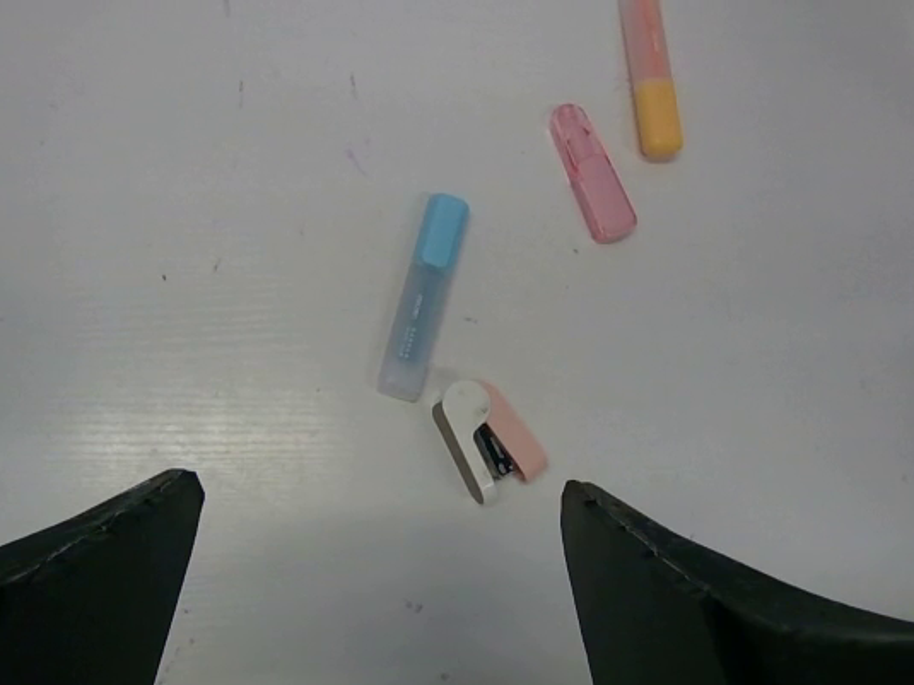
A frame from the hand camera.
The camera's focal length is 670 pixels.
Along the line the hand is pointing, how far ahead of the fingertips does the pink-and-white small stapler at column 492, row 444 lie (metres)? Roughly 0.129 metres.
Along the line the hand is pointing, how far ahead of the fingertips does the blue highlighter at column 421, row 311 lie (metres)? Roughly 0.192 metres.
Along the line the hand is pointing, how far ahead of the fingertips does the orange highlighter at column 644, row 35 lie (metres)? Roughly 0.351 metres.
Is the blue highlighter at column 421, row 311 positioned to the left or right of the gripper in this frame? Right.
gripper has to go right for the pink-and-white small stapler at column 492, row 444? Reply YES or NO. YES.
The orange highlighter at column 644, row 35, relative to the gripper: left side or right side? Right.
